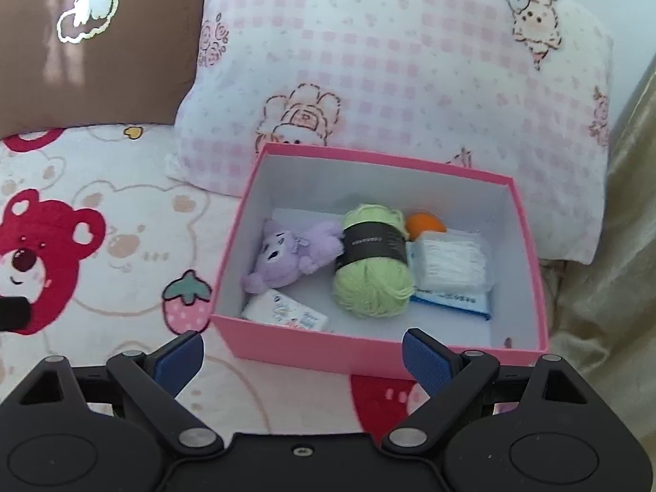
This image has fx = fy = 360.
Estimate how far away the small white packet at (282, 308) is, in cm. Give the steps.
Physical span ~ 7.9 cm
Opposite edges: (247, 304), (324, 314)
Apparent span = sqrt((324 - 247)**2 + (314 - 304)**2) = 78 px
Depth = focal length * physical span / apparent span = 360 * 7.9 / 78 = 36.5 cm
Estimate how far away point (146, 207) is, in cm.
45.1
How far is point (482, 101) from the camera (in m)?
0.364
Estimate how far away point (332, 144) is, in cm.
41.2
